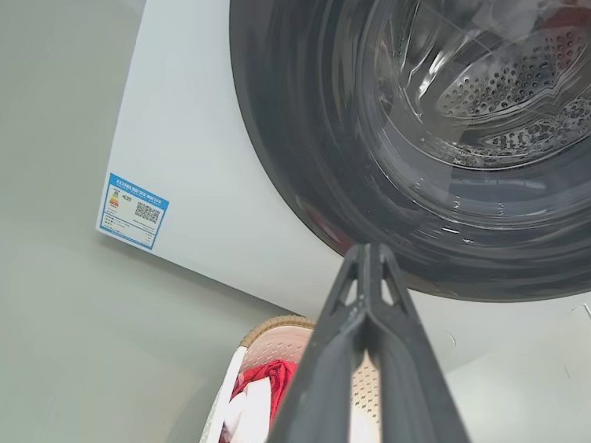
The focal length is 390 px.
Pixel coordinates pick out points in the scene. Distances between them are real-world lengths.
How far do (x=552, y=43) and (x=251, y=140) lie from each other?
29.3cm

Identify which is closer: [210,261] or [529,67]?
[529,67]

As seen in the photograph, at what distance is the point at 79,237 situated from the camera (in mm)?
565

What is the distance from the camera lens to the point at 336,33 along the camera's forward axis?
1.045 ft

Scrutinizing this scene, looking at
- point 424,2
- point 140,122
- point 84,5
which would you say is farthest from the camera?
point 84,5

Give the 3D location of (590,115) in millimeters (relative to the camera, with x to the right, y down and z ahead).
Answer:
(289, -107, 333)

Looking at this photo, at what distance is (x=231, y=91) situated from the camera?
0.38m

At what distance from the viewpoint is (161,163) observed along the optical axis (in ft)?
1.50

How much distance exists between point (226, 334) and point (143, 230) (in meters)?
0.18

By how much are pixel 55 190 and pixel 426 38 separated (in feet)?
1.75

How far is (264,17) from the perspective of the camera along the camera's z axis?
0.31m

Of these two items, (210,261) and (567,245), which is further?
(210,261)

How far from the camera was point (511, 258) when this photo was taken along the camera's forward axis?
40.5 cm

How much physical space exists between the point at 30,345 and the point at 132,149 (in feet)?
0.81

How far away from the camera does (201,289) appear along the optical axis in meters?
0.60

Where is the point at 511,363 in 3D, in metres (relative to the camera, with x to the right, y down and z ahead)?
(0.561, 0.374, 0.894)

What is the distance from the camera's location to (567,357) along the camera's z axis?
1036 millimetres

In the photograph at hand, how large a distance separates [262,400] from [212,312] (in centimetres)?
19.7

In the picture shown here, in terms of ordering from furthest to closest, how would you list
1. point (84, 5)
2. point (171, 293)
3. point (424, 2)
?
point (84, 5)
point (171, 293)
point (424, 2)

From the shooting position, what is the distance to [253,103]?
359mm

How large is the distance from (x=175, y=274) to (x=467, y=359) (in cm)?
48.9

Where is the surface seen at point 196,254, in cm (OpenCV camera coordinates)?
(-13.3, 4.7, 55.3)

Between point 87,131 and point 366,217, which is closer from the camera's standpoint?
point 366,217
